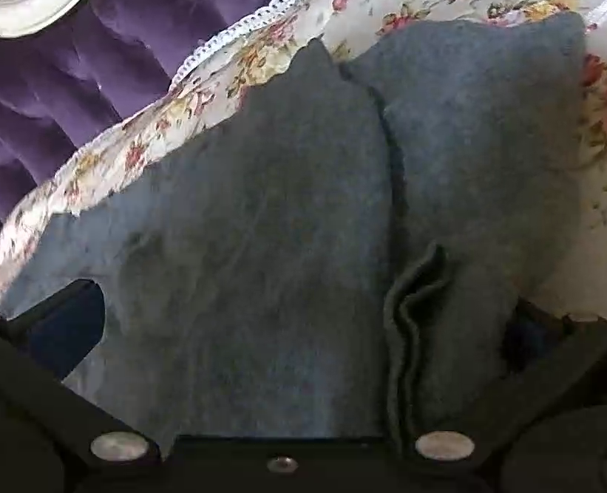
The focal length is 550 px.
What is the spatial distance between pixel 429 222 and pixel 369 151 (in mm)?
33

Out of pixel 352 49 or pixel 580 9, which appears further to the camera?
pixel 352 49

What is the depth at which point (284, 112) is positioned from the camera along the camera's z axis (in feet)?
0.709

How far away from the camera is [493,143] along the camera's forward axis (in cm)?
14.3

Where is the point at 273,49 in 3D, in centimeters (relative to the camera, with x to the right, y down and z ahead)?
(-1.8, -11.7, 31.3)

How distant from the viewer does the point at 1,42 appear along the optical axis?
54.4cm

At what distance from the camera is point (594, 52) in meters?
0.149

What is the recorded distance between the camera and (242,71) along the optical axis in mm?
330

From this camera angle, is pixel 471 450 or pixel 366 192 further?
pixel 366 192

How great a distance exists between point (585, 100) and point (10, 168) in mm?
672

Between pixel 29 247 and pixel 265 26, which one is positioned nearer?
pixel 265 26

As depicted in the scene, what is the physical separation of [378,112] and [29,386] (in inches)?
5.20

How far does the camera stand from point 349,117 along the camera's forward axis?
0.581 ft

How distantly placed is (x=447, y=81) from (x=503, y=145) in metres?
0.036

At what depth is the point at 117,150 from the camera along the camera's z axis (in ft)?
1.456

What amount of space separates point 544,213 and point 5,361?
119 mm

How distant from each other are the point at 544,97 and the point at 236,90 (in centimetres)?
22.5

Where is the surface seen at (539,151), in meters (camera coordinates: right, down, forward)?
(0.062, -0.023, 0.134)

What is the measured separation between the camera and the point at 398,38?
19.8 cm

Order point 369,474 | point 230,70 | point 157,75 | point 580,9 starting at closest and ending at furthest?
point 369,474
point 580,9
point 230,70
point 157,75

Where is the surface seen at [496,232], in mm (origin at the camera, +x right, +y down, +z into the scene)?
(45, -2, 124)

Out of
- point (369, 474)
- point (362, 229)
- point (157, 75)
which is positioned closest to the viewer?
point (369, 474)

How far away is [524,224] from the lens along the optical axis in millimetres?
124
